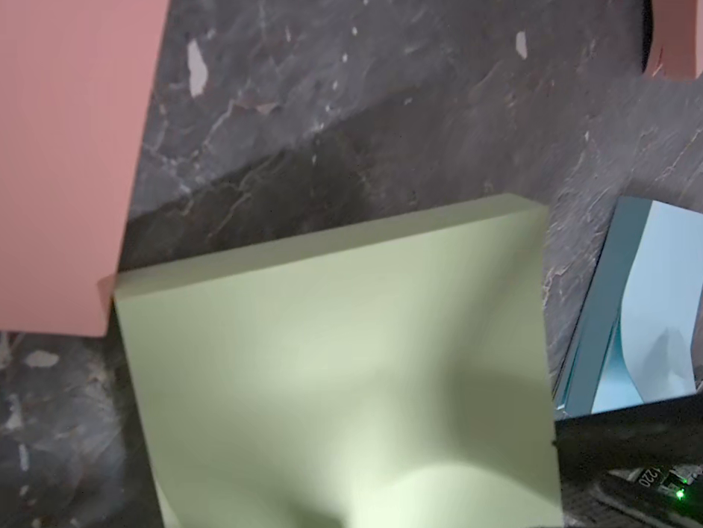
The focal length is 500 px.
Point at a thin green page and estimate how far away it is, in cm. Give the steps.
Pixel: (342, 363)
Opposite edges: (157, 485), (551, 403)
Span in pixels = √((551 - 157)² + (485 - 403)²) = 402 px
Physical span ≈ 7.1 cm
Depth = focal length · physical span / span in pixels = 500 · 7.1 / 402 = 8.8 cm
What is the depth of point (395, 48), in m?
0.096
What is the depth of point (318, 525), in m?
0.088
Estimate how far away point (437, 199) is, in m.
0.116
